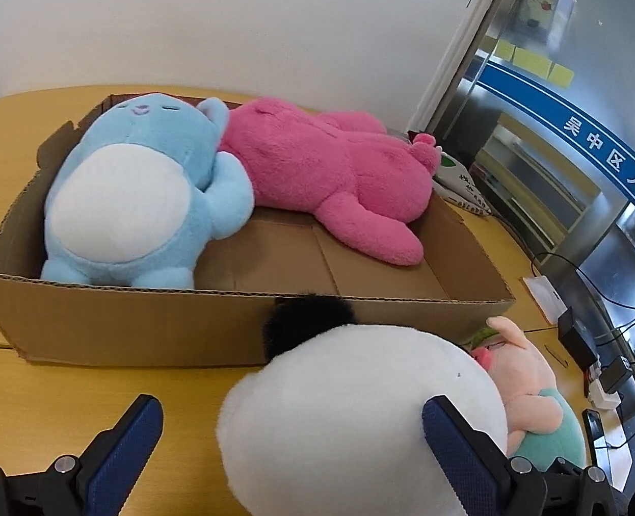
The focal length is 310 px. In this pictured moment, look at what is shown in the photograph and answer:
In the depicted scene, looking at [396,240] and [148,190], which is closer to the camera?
[148,190]

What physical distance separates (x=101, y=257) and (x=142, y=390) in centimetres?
9.1

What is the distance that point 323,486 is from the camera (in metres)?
0.10

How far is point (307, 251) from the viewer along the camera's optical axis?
1.091 ft

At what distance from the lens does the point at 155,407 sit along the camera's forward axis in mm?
92

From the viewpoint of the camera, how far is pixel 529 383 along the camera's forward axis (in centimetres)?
19.2

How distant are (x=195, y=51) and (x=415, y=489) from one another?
0.93 m

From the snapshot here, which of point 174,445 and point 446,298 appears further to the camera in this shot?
point 446,298

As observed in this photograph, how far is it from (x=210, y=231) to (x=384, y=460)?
184 millimetres

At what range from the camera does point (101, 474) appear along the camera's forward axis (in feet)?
0.17

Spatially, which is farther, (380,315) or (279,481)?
(380,315)

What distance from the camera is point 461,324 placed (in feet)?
0.88

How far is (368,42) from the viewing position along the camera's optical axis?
2.517 ft

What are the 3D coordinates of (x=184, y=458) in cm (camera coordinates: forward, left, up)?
(14.7, 8.0, -11.8)

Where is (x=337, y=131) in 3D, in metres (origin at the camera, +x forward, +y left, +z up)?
(0.366, -0.027, 0.157)

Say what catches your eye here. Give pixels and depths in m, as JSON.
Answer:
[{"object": "blue plush", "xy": [134, 198], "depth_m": 0.165}, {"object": "cardboard box", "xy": [134, 319], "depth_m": 0.138}, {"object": "pink pig plush", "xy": [532, 392], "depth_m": 0.186}, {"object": "white panda plush", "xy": [364, 444], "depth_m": 0.102}]

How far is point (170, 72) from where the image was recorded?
676 mm

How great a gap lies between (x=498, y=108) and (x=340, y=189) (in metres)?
0.86
